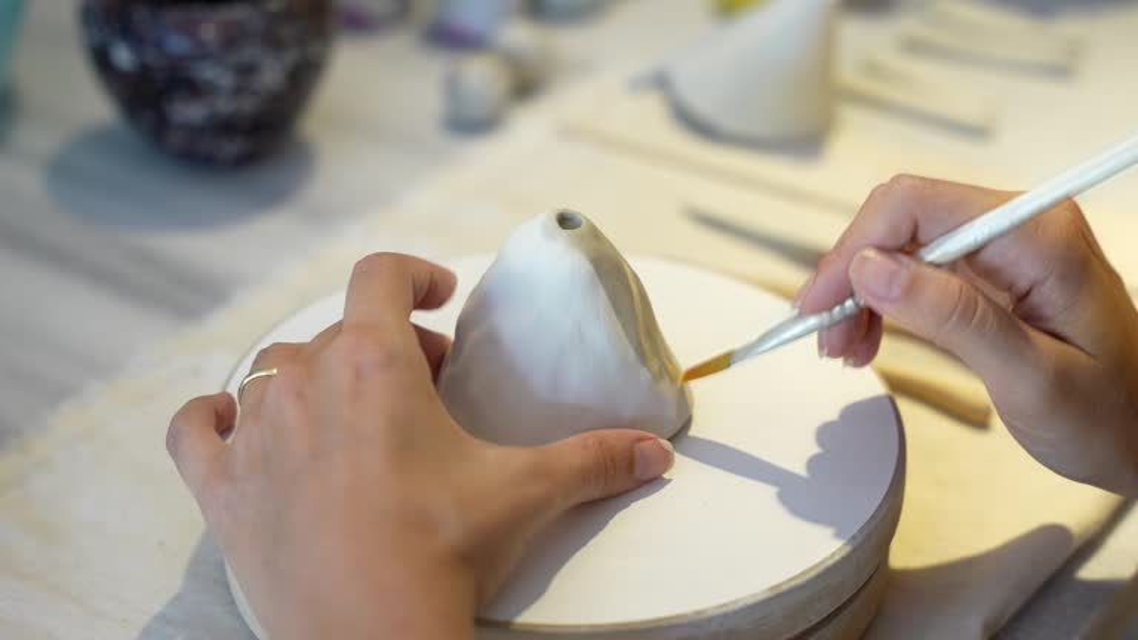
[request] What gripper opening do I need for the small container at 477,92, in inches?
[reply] 1.5 in
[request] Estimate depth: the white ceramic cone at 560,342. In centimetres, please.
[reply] 59.6 cm
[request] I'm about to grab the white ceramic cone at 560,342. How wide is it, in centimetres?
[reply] 8.1 cm
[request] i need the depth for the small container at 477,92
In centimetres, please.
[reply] 99.2 cm
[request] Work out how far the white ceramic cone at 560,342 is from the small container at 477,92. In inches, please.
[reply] 16.6 in
